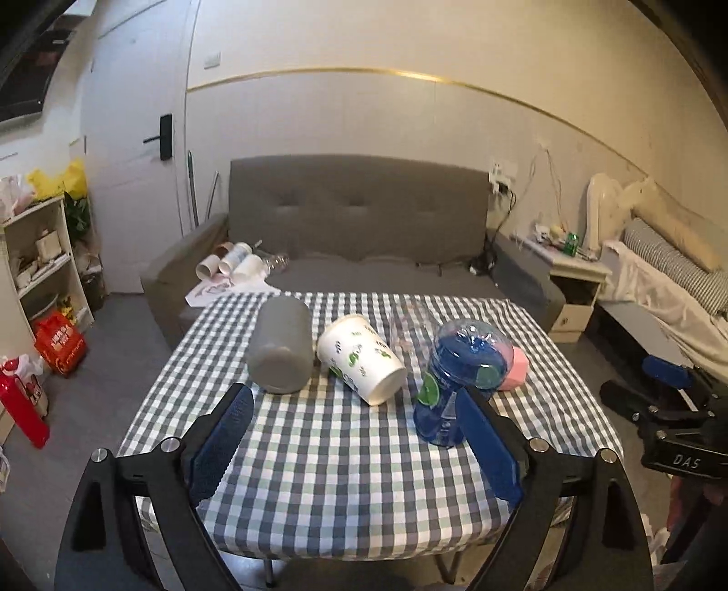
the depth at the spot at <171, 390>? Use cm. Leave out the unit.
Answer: 27.1
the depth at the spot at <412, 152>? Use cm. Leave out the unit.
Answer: 108.9
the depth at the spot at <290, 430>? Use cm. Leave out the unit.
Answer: 25.1
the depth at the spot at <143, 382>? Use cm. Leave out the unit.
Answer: 89.8
